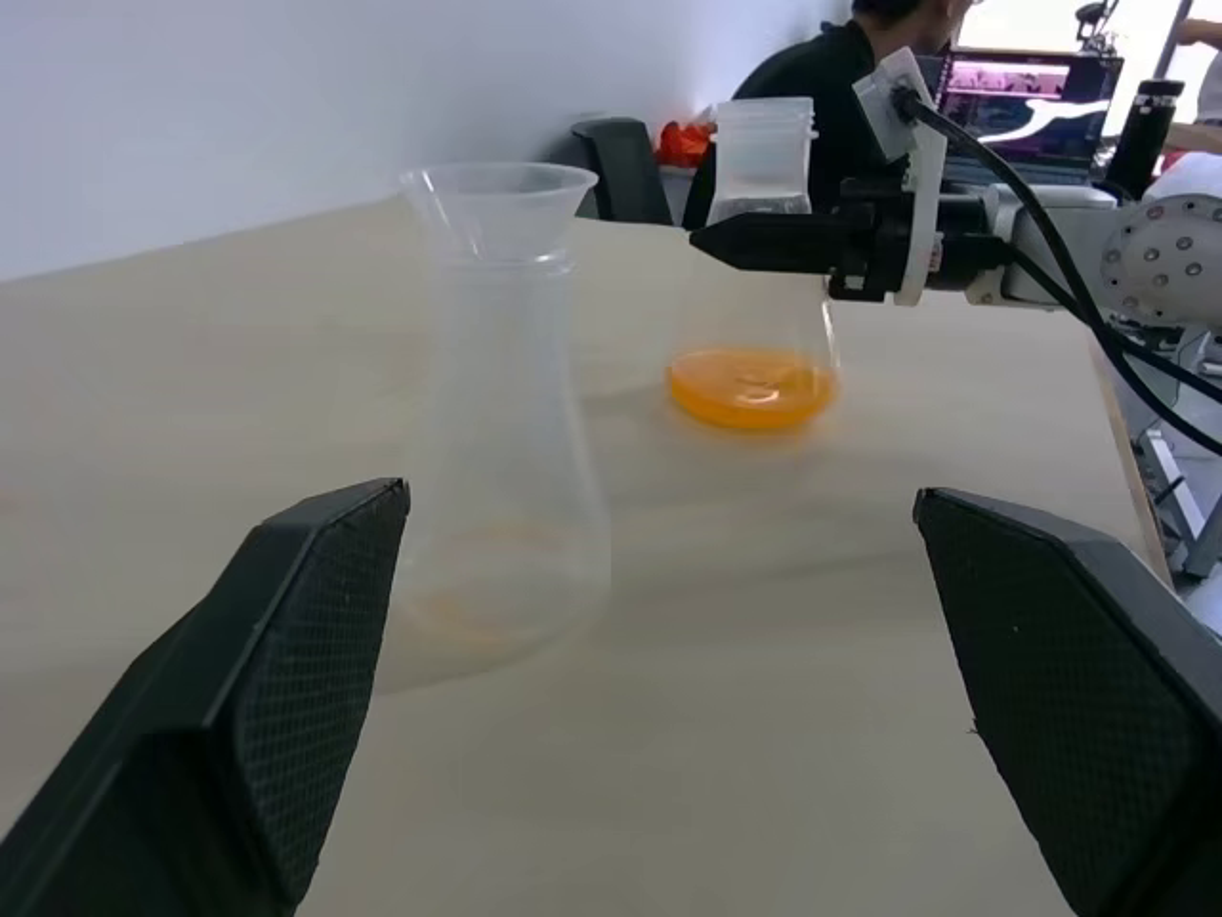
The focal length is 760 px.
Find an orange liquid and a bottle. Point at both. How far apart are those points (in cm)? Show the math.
Orange liquid: at (739, 390), depth ≈ 39.4 cm
Bottle: at (778, 373), depth ≈ 40.7 cm
Offset across the image ≈ 2.5 cm
Depth offset = 40.7 − 39.4 = 1.3 cm
Straight-line distance = √(offset across the image² + depth offset²) = √(2.5² + 1.3²) = 2.8 cm
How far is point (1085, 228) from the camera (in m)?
0.314
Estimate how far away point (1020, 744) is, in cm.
7.3
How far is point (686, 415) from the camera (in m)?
0.404
